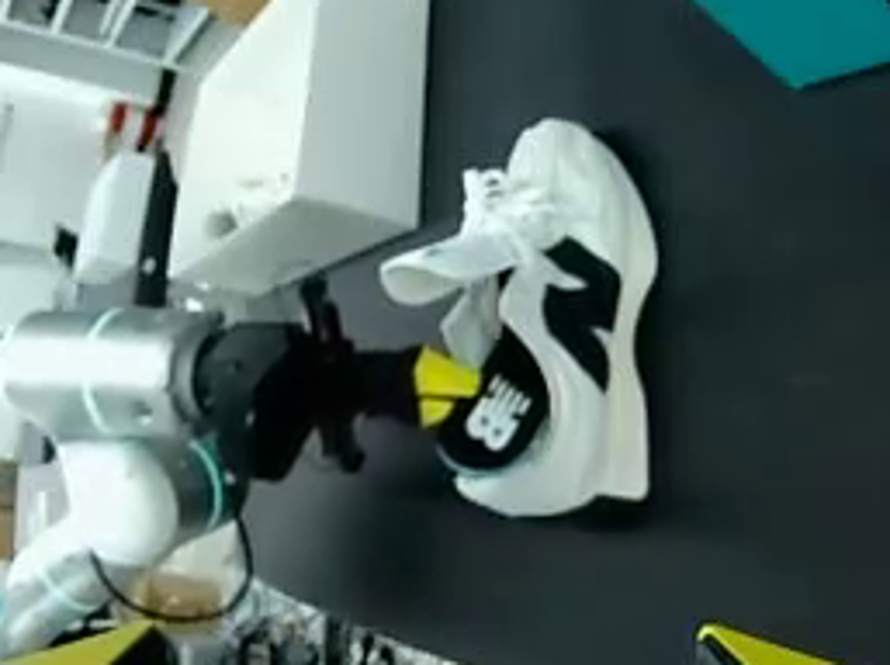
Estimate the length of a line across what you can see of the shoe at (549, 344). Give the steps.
Actual size ≈ 23.6 cm
Opposite edges: (489, 171), (601, 492)
Size in the image = √((601 − 489)² + (492 − 171)²) = 340 px
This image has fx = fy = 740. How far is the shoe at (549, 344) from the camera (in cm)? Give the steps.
Depth = focal length × actual size ÷ size in the image = 740 × 23.6 ÷ 340 = 51.4 cm
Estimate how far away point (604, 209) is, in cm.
48.0
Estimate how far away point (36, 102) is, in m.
4.636
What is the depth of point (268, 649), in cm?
228.7
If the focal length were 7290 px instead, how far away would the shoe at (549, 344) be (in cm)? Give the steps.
Depth = focal length × actual size ÷ size in the image = 7290 × 23.6 ÷ 340 = 506.0 cm
